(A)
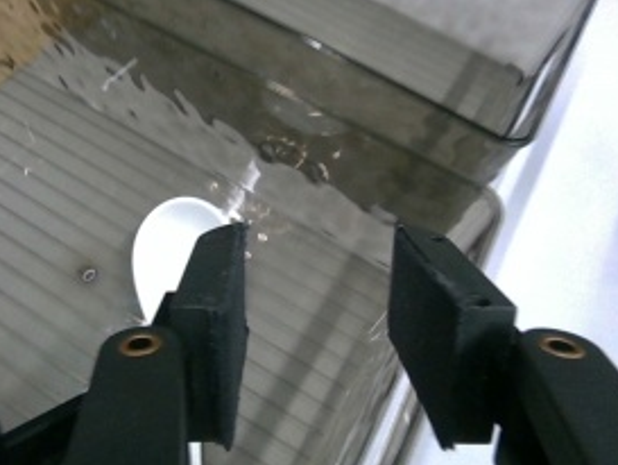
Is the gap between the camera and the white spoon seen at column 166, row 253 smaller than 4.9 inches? No.
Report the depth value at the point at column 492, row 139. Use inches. Its depth is about 7.2 inches.
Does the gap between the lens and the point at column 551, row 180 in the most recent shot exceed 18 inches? No.
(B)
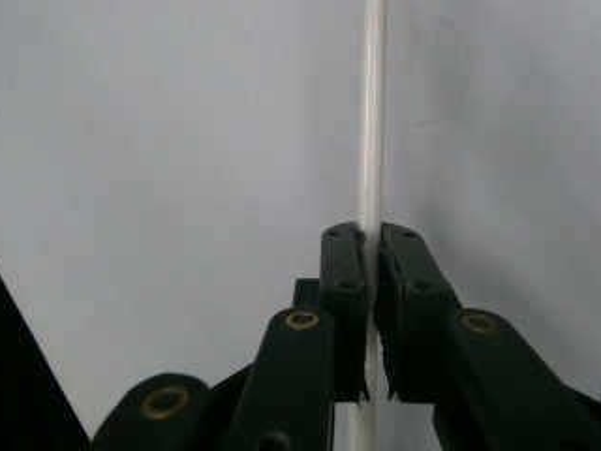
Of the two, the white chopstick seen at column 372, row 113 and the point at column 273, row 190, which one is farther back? The point at column 273, row 190 is further away.
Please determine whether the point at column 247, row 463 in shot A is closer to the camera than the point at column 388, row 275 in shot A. Yes.
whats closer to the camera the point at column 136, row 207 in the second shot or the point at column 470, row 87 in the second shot The point at column 470, row 87 in the second shot is nearer.
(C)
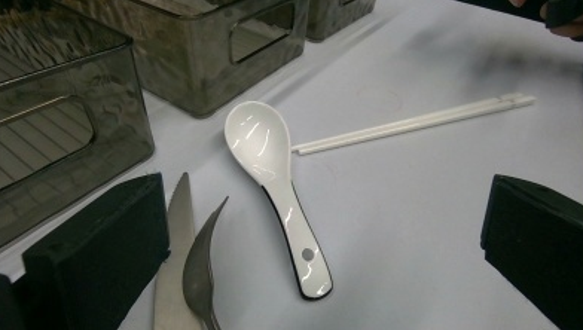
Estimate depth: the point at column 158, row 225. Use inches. 3.1 inches or so.
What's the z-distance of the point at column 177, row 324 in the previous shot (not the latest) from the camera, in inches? I'd estimate 5.8 inches.
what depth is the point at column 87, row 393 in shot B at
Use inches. The point at column 87, row 393 in shot B sits about 6.1 inches away.
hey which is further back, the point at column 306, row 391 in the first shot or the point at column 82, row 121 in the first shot The point at column 82, row 121 in the first shot, it's more distant.
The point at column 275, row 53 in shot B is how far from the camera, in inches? I'd say 5.7 inches.
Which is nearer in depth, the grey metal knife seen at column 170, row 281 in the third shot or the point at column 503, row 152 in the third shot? The grey metal knife seen at column 170, row 281 in the third shot is nearer.
